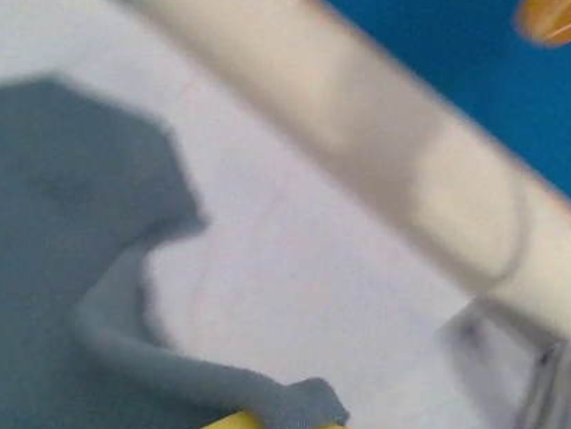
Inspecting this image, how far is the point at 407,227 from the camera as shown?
2.151 feet

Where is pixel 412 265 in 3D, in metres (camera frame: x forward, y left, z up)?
(0.605, -0.139, -0.056)

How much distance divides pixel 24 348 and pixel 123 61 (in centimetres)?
35.7

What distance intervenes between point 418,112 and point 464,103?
51 mm

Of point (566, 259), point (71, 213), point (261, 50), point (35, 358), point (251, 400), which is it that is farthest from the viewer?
point (261, 50)

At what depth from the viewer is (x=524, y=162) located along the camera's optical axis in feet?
1.904

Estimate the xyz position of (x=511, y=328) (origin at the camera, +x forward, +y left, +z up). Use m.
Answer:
(0.621, -0.255, -0.128)

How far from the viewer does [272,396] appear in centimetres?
8.9

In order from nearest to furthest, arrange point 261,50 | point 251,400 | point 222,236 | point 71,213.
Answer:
point 251,400 < point 71,213 < point 222,236 < point 261,50

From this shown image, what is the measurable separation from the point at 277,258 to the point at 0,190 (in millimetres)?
248

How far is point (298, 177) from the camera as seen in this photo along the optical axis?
0.614m

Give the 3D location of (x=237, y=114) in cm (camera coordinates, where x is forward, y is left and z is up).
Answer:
(63.6, 5.6, 11.5)

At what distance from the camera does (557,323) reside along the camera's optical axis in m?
0.646

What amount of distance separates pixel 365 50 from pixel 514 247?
0.911 feet

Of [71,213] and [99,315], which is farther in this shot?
[71,213]

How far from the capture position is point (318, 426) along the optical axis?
0.081 m

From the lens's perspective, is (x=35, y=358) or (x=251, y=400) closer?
(x=251, y=400)

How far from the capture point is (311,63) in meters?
0.654

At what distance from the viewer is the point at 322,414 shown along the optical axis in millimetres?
83

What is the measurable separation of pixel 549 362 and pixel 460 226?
181mm

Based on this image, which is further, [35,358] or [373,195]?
[373,195]

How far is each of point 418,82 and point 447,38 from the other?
0.180ft

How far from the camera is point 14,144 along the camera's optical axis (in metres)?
0.475
